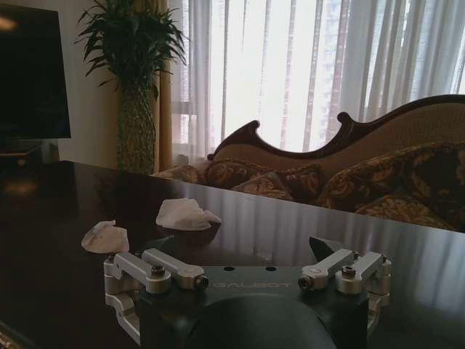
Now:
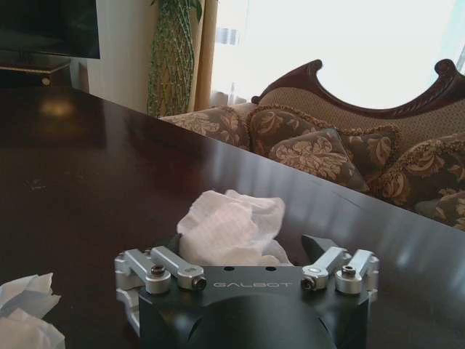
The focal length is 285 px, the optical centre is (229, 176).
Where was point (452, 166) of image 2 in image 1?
[360, 187]
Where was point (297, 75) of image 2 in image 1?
[241, 134]
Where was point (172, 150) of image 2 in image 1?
[150, 185]
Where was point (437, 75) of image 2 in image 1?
[341, 124]
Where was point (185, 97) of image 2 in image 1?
[150, 161]
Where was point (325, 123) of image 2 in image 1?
[266, 168]
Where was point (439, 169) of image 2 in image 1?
[352, 191]
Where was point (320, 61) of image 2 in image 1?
[256, 121]
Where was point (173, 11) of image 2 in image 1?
[134, 95]
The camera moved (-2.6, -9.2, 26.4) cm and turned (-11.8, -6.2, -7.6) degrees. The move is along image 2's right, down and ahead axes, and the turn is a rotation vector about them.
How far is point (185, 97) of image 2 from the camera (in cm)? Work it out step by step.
Same point in image 1: (150, 161)
Lens distortion: small
Without the rotation = (150, 161) rotated by (11.8, 6.2, 7.6) degrees = (187, 93)
Shift in y = 93 − 97 = -4 px, too small to triangulate
Depth by eye ≈ 198.7 cm
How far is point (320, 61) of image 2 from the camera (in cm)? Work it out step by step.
Same point in image 1: (256, 121)
Lens distortion: small
Without the rotation = (256, 121) rotated by (11.8, 6.2, 7.6) degrees = (302, 62)
Shift in x = 302 − 320 = -18 px
Pixels from centre = 302 − 229 = 73 px
Depth = (focal length × move right − pixels from centre × move ahead) / shift = (285 × (-2.6) − 73 × 26.4) / (-18) = (-741 − 1927.2) / (-18) = -2668.2 / (-18) = 148.2 cm
